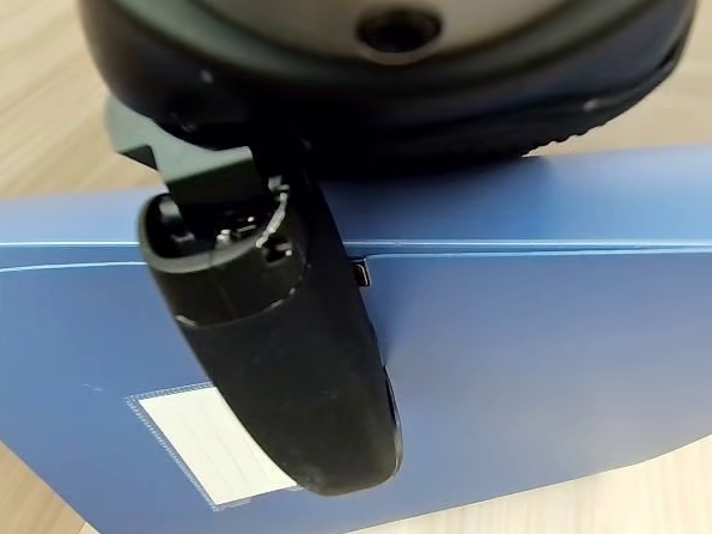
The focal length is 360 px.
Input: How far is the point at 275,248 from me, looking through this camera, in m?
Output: 0.055m
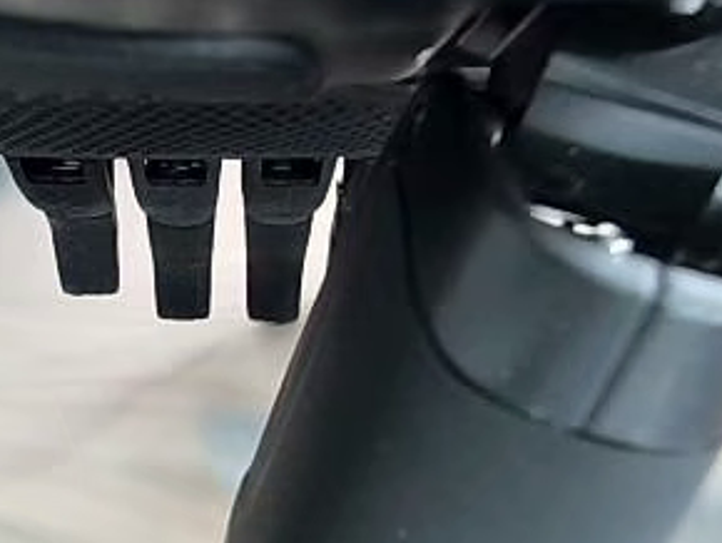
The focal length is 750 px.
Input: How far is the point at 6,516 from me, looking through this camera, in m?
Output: 0.162m
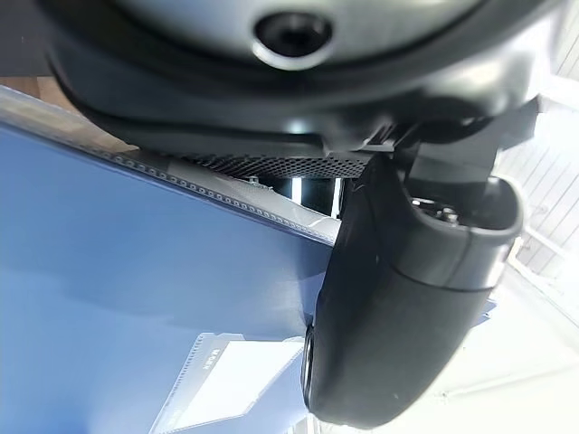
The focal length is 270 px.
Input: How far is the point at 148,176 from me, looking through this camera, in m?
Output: 0.071m
